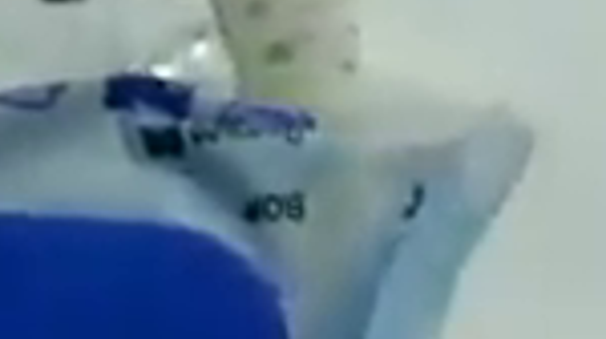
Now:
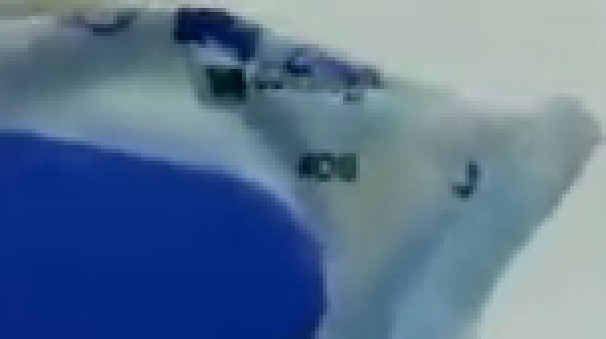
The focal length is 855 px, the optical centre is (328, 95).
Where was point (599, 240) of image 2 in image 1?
out of view
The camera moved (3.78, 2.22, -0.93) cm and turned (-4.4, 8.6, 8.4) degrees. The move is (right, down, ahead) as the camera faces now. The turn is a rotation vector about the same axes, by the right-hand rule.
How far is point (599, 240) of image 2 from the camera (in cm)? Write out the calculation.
Match in image 1: out of view, so can't triangulate
Depth by eye ≈ 22.0 cm
